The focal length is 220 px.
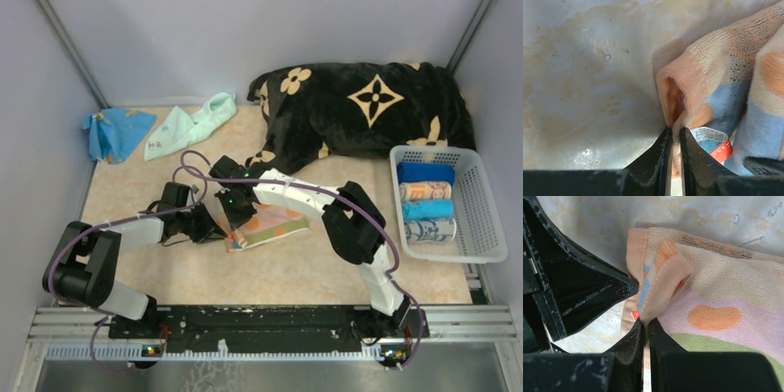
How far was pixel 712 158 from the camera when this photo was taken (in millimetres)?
90

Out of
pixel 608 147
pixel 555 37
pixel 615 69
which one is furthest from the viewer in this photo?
pixel 608 147

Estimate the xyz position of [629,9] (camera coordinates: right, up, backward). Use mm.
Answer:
(-10, 35, -91)

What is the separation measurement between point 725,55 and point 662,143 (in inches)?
2.25

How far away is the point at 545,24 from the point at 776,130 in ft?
0.353

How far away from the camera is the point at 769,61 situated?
98 millimetres

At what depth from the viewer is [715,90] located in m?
0.128

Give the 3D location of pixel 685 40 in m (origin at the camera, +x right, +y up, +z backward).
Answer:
(0.017, 0.030, -0.117)

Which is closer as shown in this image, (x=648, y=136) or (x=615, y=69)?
(x=615, y=69)

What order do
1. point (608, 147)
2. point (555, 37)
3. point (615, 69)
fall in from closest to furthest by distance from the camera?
point (555, 37) → point (615, 69) → point (608, 147)

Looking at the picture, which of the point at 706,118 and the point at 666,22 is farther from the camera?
the point at 706,118

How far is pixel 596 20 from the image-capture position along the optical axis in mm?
86

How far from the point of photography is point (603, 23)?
3.45 inches

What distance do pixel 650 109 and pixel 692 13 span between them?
5.7 cm

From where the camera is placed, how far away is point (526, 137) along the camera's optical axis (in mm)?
93

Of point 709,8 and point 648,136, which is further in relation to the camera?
point 648,136

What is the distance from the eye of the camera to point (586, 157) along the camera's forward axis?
0.118m

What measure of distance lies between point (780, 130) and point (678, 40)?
0.068 meters

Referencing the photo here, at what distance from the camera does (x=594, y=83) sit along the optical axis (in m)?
0.099

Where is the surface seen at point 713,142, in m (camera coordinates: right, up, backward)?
(0.041, -0.031, -0.149)

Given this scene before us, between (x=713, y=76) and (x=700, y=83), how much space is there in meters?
0.010

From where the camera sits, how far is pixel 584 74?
9.4cm
